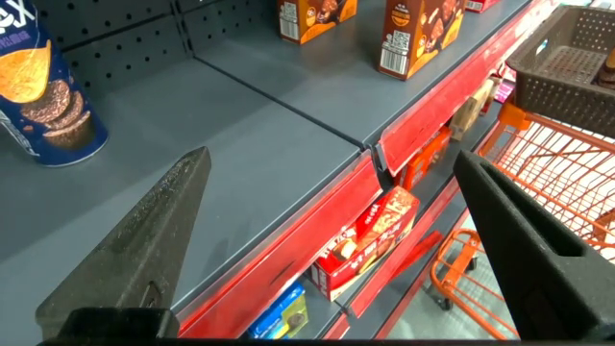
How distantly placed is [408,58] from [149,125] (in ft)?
0.975

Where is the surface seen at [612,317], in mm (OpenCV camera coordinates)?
(62, 28, 63)

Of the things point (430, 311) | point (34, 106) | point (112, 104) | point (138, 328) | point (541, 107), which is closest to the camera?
point (138, 328)

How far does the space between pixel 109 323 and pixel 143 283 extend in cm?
1.3

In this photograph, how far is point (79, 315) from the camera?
0.206 ft

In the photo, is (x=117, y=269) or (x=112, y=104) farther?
(x=112, y=104)

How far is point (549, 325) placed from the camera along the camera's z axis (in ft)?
0.247

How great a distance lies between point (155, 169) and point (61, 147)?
0.271 ft

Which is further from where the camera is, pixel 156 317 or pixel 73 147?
pixel 73 147

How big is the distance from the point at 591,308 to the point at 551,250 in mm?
18

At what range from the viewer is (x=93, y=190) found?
0.280 m

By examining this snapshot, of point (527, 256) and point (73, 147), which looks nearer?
point (527, 256)

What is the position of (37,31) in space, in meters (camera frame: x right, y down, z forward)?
(-0.208, -0.115, 0.243)

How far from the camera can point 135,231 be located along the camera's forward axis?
0.270 feet

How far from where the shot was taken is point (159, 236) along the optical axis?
0.268 ft

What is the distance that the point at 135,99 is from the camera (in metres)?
0.362

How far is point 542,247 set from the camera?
79mm

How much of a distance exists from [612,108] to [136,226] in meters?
0.607

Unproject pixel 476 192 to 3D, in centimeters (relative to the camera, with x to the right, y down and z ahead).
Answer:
(5.8, 0.5, 10.7)

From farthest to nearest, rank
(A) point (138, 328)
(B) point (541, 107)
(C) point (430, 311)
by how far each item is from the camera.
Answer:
(C) point (430, 311) > (B) point (541, 107) > (A) point (138, 328)

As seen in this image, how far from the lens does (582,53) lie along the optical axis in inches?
25.70

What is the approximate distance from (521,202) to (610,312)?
35 millimetres

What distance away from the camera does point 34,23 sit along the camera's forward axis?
0.782ft
